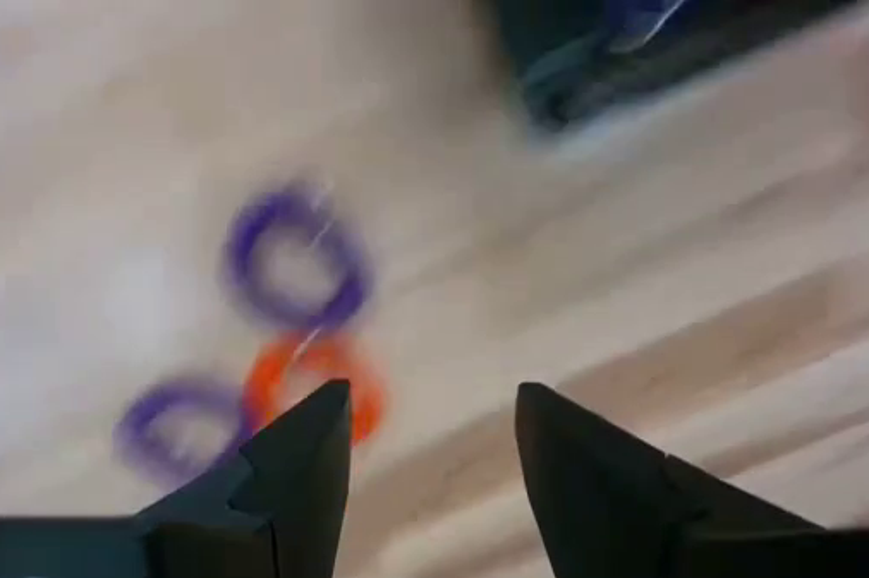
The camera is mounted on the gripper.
**Question:** In image coordinates, must the purple keychain near x=284, y=211 move up or down to reach the orange keychain near x=318, y=354?
**Answer:** Down.

**Question:** gripper stays still: does the orange keychain near x=318, y=354 need to go right to line up with it? Return a boolean.
**Answer:** True

**Question:** To line up with the purple keychain near x=284, y=211, does the gripper go right or left?
**Answer:** Left.

